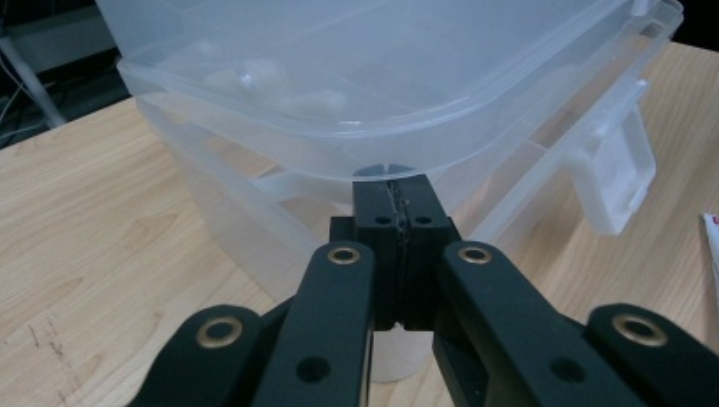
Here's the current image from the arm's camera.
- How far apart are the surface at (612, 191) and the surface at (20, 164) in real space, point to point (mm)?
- 418 mm
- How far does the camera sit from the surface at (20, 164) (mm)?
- 307 mm
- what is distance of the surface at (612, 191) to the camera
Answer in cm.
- 18.8 cm
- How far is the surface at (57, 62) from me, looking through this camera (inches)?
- 51.5 in
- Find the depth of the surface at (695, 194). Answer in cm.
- 28.0 cm
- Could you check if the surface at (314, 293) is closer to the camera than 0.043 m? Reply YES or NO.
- NO
